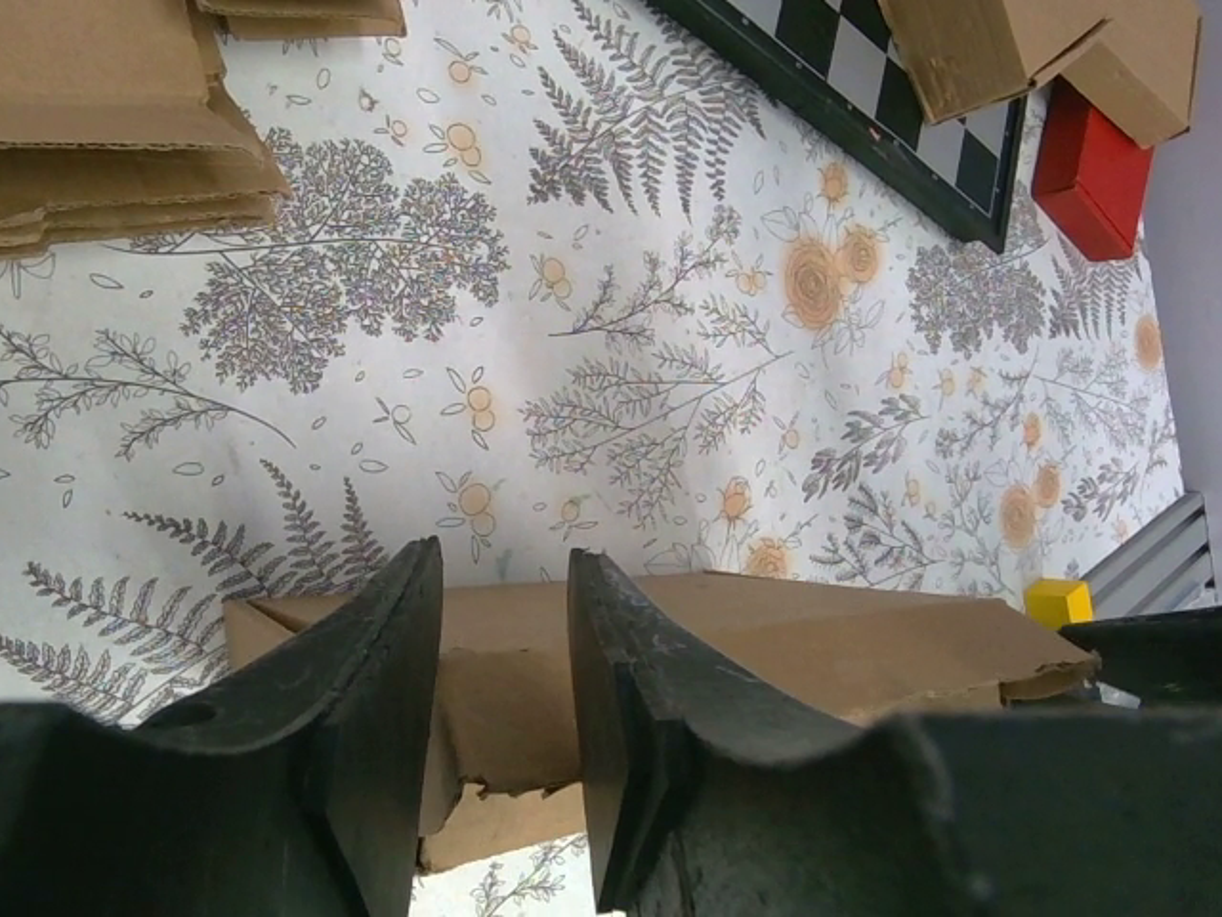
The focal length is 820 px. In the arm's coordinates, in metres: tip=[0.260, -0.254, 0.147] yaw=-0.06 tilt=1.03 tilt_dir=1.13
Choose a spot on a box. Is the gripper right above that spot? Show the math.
Box: pixel (812, 648)
Spot straight below the gripper: (285, 543)
Gap right in the picture ≈ 0.098 m
Gap up in the picture ≈ -0.024 m
Picture right, in the arm's axes = (cos(yaw), sin(yaw)) = (cos(-0.06), sin(-0.06)) = (0.998, -0.060)
Picture up, in the arm's axes = (-sin(yaw), cos(yaw)) = (0.060, 0.998)
Move = gap right × picture right + gap up × picture up = 0.098 × (0.998, -0.060) + (-0.024) × (0.060, 0.998) = (0.096, -0.030) m
Target = tip + move = (0.260, -0.254) + (0.096, -0.030) = (0.356, -0.284) m
Length of the move = √(0.096² + (-0.030)²) = 0.101 m
Lined up (within 0.02 m)? 0.101 ≥ 0.02, so no
